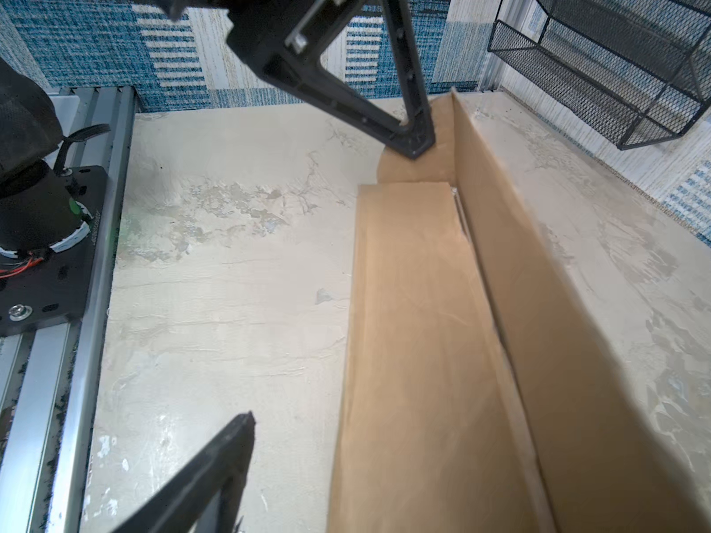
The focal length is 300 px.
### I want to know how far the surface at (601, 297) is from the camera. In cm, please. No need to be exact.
approximately 32 cm

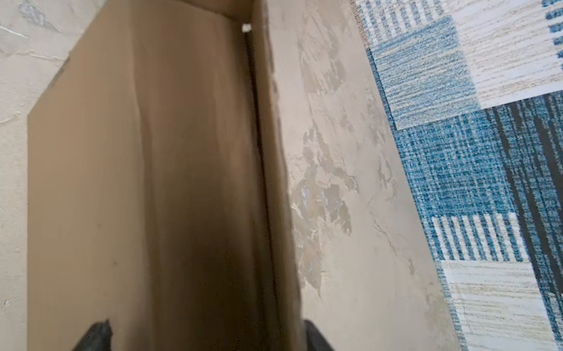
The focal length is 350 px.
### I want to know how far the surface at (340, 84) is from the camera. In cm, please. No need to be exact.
approximately 49 cm

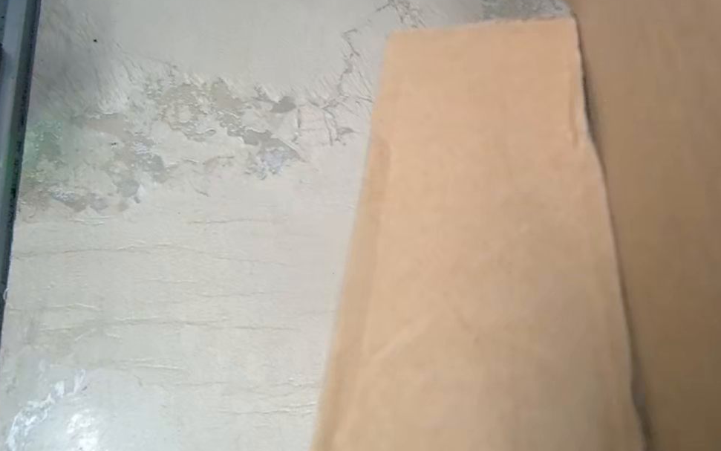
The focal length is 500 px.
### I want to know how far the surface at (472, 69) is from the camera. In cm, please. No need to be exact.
approximately 11 cm

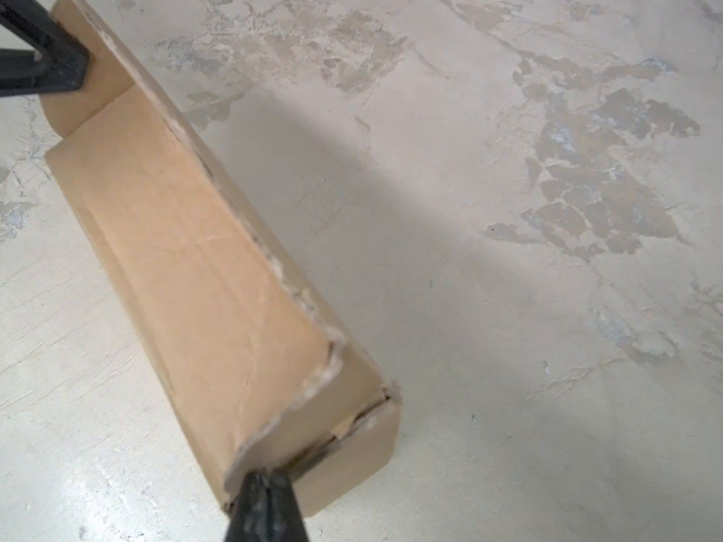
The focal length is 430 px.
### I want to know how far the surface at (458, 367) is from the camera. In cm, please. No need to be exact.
approximately 29 cm

